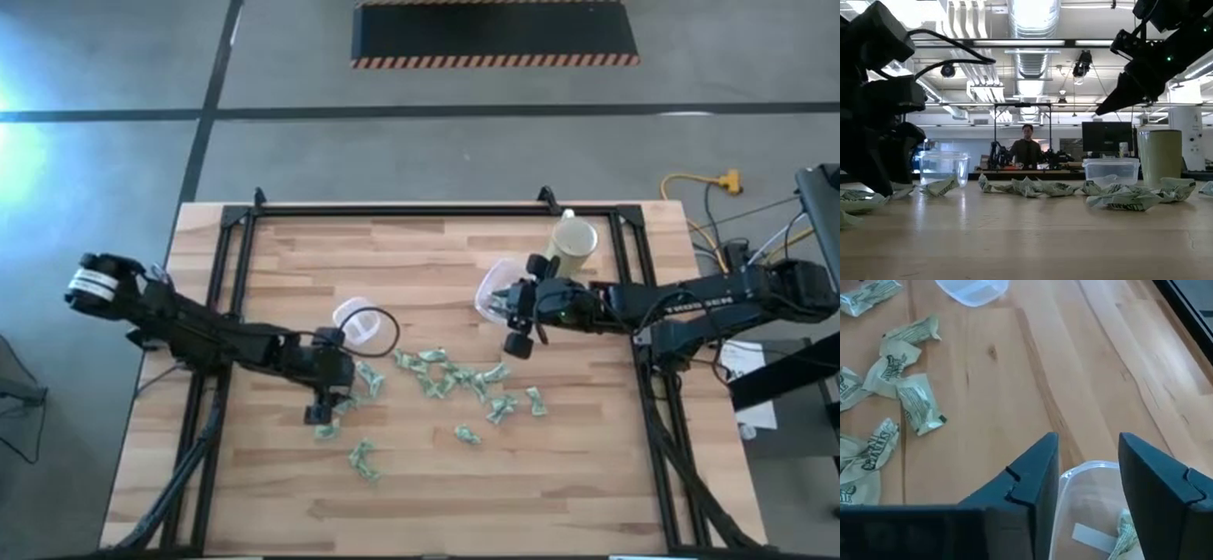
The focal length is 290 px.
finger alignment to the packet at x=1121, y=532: Right: 3.0 cm and down: 11.7 cm.
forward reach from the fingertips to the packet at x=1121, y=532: 7.4 cm.
